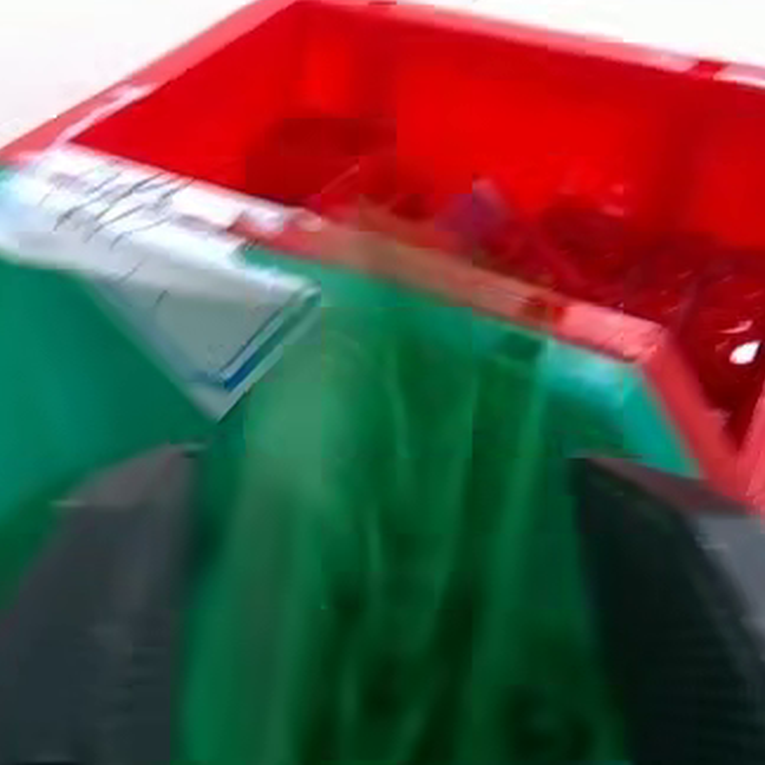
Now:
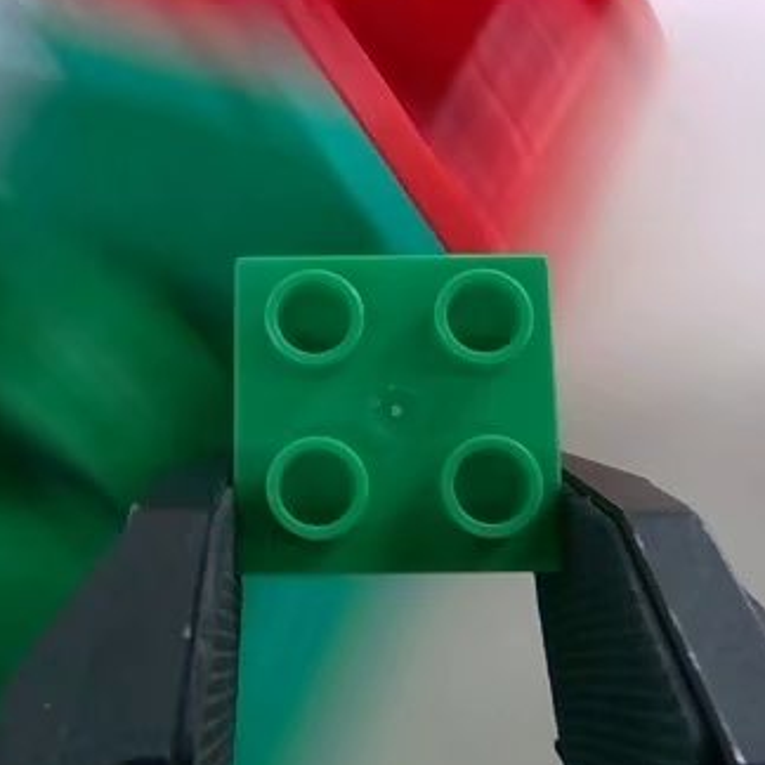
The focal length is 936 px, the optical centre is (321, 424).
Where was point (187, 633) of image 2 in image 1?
on the gripper
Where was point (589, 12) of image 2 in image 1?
out of view
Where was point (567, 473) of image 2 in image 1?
on the gripper
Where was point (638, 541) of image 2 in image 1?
on the gripper
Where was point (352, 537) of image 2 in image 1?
moved
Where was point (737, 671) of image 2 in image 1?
on the gripper
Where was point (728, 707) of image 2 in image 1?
on the gripper
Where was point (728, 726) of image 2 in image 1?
on the gripper
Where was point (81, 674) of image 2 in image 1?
on the gripper
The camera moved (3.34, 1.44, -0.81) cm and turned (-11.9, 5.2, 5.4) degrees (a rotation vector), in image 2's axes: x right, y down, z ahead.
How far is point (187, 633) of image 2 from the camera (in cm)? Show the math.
Match in image 1: it moves with the camera, so can't triangulate
Estimated depth: about 6.3 cm
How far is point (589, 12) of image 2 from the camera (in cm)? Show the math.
Match in image 1: out of view, so can't triangulate
Estimated depth: about 22.6 cm
